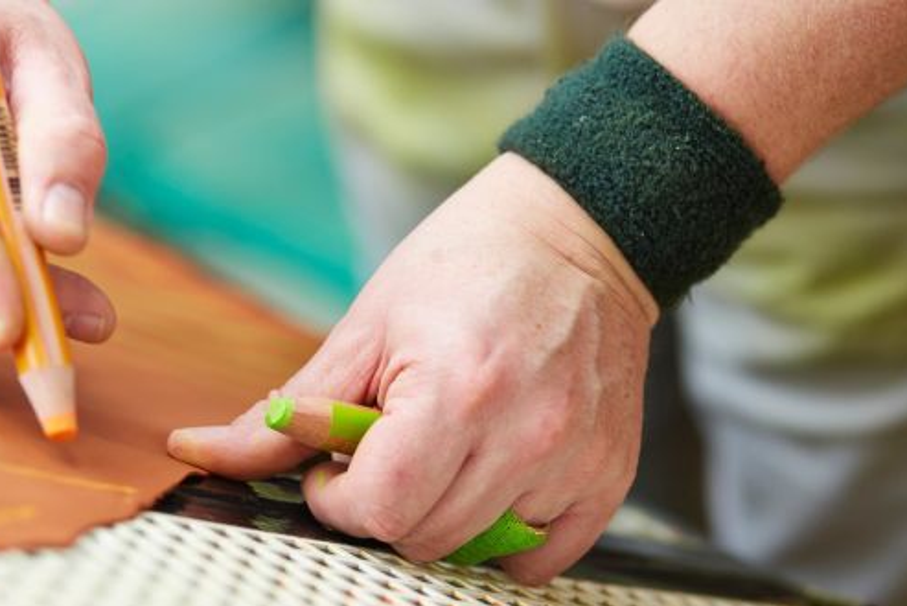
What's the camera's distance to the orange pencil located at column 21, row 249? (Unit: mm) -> Approx. 583 millimetres
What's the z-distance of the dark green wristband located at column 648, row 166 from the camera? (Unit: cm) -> Approx. 63.7 centimetres
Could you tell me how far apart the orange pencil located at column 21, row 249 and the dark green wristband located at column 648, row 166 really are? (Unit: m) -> Approx. 0.197 metres
